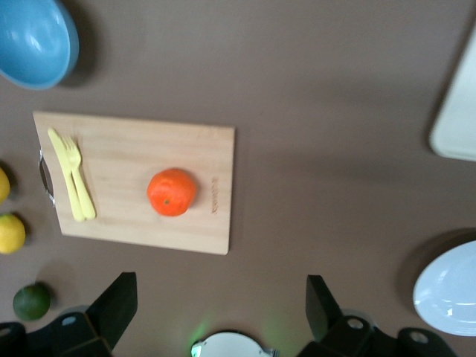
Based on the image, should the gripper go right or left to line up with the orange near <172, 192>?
left
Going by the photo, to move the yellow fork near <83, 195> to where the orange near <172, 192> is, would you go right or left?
right
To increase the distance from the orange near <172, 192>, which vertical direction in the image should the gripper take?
down
